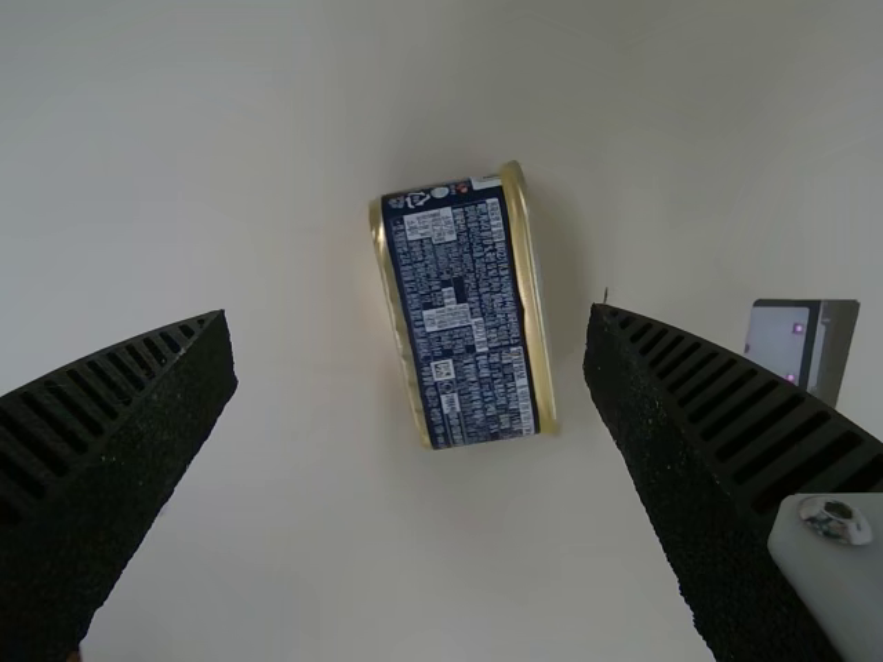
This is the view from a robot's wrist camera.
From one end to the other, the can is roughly 88 millimeters.
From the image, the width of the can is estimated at 48 millimeters.
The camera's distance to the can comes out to 168 millimeters.
